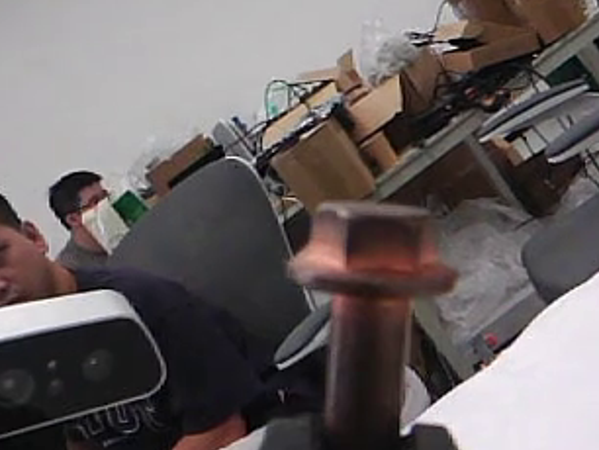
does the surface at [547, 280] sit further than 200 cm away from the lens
No.
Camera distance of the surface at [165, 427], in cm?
178.6 cm.
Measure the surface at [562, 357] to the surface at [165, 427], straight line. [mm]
1240 mm.
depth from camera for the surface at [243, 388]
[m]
1.799 m.
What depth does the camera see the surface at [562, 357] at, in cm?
66.0 cm.
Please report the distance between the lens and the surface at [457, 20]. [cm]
219.9 cm.
